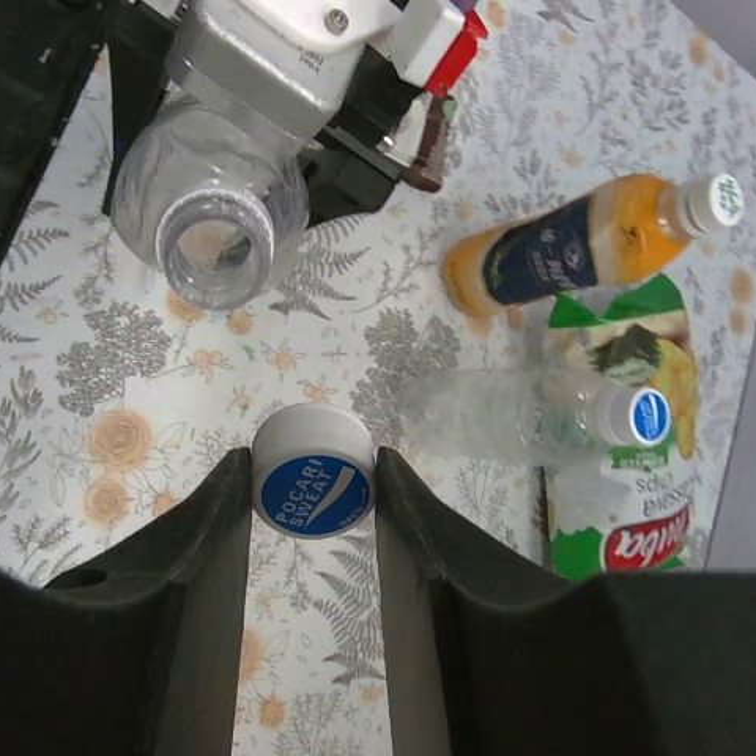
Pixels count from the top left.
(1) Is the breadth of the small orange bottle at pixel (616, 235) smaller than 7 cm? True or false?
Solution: True
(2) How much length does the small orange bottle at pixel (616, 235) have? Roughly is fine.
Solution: It's about 21 cm long.
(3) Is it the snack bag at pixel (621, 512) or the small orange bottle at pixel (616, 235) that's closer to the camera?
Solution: The nearer one is the small orange bottle.
